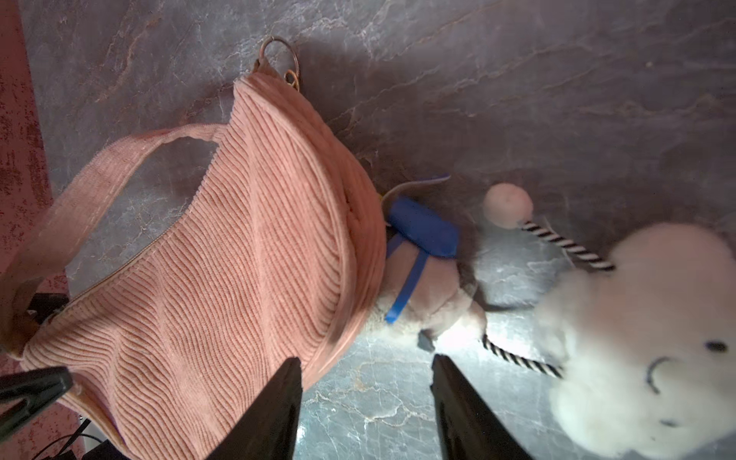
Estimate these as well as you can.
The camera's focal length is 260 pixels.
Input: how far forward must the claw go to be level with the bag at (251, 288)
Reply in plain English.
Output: Ignoring sideways offset, the bag at (251, 288) is ahead of the fingertips along the tool axis by 6.2 centimetres.
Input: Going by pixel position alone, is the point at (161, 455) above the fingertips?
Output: No.
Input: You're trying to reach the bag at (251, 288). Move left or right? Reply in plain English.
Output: To line up with the bag at (251, 288), the gripper must shift left.
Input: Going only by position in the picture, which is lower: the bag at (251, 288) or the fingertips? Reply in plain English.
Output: In the picture, the fingertips appear lower than the bag at (251, 288).
